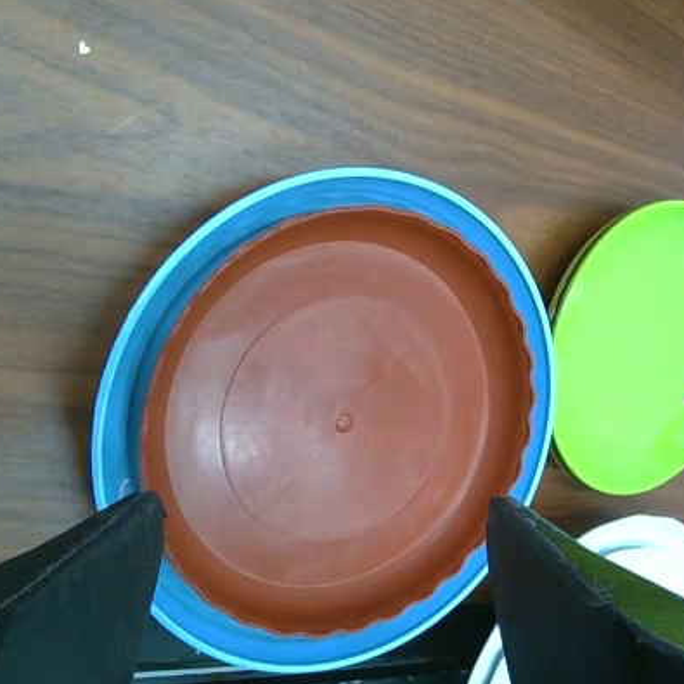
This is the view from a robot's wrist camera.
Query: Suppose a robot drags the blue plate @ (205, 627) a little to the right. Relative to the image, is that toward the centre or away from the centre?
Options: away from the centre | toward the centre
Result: toward the centre
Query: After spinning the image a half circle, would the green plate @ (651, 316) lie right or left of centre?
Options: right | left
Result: left
